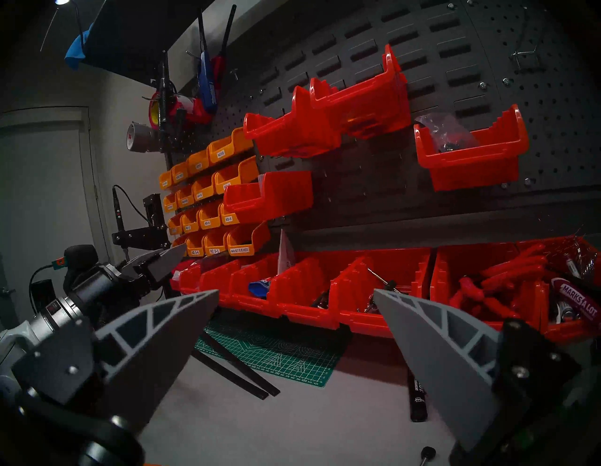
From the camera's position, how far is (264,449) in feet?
0.704

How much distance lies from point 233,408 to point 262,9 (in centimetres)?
97.5

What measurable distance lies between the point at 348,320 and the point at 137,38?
3.227 ft

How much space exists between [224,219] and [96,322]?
34.9 centimetres

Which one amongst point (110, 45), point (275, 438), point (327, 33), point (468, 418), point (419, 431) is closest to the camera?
point (468, 418)

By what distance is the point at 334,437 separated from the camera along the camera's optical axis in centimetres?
21.9

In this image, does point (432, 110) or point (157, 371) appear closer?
point (157, 371)

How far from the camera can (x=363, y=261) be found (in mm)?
358

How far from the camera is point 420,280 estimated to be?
238mm

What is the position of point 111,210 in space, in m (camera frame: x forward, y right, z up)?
(1.695, -1.515, 0.166)

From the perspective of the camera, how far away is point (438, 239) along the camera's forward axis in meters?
0.368

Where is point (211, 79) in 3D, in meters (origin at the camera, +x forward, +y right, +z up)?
(0.463, -0.187, 0.334)

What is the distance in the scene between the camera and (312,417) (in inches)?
10.01

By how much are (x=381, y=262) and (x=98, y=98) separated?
261.9 centimetres

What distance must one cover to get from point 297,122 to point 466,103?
0.260 m

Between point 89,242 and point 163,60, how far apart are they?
1.751m

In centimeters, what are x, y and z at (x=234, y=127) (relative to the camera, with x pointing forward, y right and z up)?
(58.5, -16.4, 27.2)

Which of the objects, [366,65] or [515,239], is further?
[366,65]

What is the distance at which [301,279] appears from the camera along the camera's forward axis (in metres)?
0.385

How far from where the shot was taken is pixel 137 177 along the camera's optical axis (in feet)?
4.253

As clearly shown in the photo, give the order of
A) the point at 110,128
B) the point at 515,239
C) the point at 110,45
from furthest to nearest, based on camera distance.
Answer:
the point at 110,128
the point at 110,45
the point at 515,239

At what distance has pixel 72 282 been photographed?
9.29 inches

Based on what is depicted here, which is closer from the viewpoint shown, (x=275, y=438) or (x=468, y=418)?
(x=468, y=418)
